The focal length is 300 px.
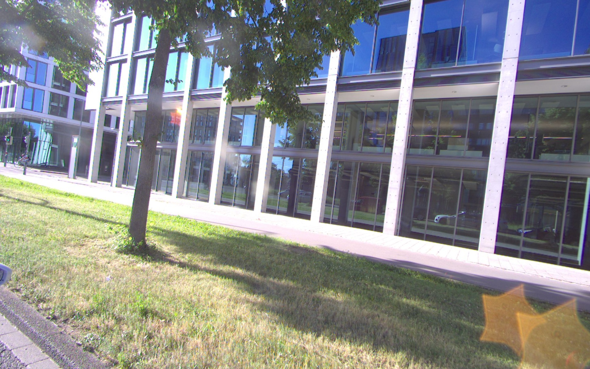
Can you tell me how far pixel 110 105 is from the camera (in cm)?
2679

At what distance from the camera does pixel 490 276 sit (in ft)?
25.5

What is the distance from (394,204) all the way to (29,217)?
40.9 ft

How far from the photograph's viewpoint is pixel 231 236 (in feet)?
28.6

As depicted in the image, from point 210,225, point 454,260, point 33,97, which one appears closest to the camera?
point 454,260

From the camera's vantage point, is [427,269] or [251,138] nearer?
[427,269]

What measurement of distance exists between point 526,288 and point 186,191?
24.6 m

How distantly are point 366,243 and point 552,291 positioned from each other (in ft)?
16.5

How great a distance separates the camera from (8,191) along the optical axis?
474 inches

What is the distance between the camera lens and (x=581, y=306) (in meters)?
6.04

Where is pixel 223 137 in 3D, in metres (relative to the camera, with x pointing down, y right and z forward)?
(-3.38, -4.63, 19.34)

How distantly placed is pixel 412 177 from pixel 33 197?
1690 centimetres

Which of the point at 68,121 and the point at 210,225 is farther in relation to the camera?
the point at 68,121

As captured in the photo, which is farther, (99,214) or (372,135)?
(372,135)

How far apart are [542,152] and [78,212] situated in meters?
28.1

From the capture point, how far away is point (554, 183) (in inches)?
817

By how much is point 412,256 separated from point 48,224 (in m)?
9.41

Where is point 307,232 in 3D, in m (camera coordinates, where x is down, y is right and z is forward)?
(1.50, 0.44, 12.04)

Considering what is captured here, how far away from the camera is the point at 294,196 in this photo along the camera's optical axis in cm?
2038

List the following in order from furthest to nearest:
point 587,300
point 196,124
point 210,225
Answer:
point 196,124 > point 210,225 > point 587,300

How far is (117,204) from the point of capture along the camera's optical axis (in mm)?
13754

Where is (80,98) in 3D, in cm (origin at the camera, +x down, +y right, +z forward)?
(-1265, -3034, 4254)

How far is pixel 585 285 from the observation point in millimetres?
7984
